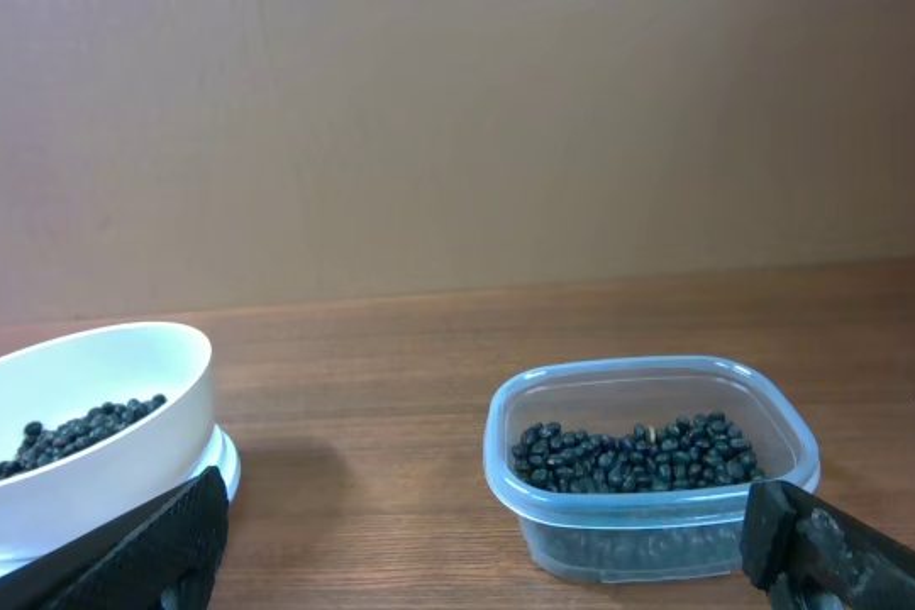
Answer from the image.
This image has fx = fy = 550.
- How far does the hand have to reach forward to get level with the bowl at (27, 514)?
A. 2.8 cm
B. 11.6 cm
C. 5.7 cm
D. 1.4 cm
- B.
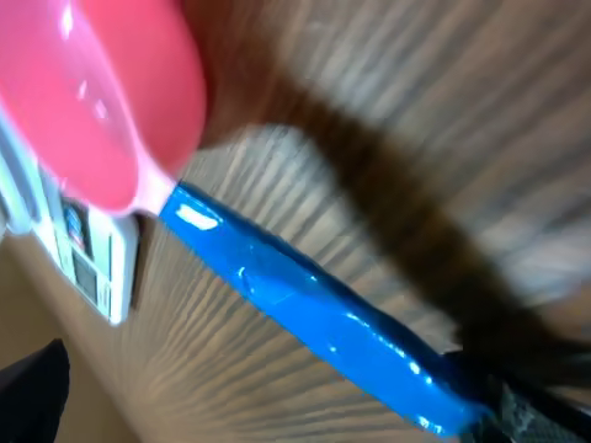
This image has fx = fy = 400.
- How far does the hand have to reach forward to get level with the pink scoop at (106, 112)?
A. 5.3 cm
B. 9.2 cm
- A.
